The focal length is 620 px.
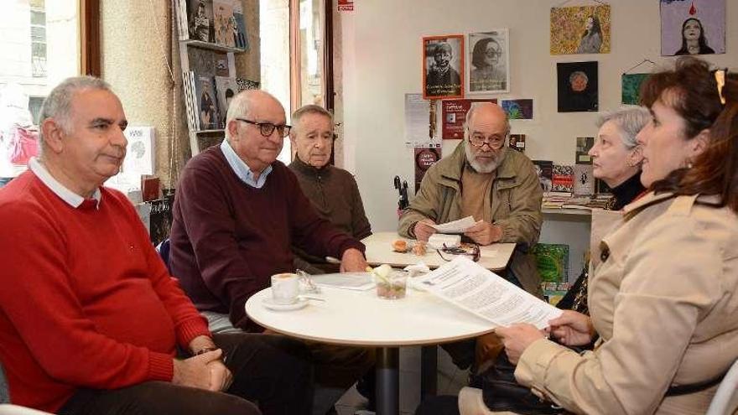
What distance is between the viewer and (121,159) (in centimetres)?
172

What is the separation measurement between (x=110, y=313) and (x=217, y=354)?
0.32 m

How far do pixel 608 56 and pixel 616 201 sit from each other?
2538mm

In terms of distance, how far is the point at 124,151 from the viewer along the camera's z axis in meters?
1.74

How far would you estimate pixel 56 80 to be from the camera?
244cm

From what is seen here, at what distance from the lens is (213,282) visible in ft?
7.14

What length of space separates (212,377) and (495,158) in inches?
81.5

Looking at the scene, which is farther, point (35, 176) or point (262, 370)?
point (262, 370)

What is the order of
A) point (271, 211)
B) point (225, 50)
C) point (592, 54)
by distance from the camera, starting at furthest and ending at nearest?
1. point (592, 54)
2. point (225, 50)
3. point (271, 211)

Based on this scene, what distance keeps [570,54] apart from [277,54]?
84.1 inches

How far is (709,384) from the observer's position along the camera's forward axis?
45.6 inches

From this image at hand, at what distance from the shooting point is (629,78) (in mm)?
4438

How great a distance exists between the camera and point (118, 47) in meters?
2.69

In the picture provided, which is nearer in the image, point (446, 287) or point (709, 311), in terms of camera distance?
point (709, 311)

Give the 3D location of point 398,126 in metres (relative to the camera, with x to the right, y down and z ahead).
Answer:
(0.24, -0.65, 5.01)

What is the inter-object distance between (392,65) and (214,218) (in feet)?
10.1

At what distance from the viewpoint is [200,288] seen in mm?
2328

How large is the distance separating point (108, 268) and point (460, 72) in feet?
11.9

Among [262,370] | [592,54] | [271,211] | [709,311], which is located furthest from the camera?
[592,54]

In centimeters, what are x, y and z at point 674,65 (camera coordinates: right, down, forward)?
(65, -30, 133)

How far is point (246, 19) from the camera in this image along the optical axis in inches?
139

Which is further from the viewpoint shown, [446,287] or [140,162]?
[140,162]

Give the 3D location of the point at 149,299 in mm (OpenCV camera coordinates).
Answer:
(-622, 262, 1767)
